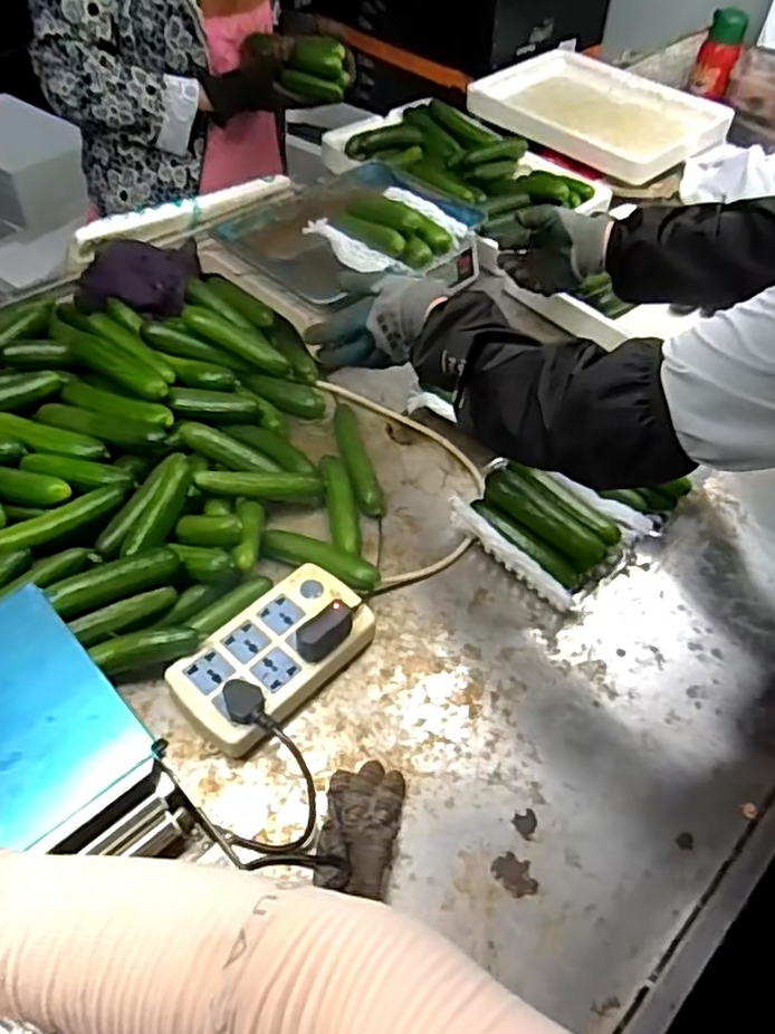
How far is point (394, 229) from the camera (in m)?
0.89
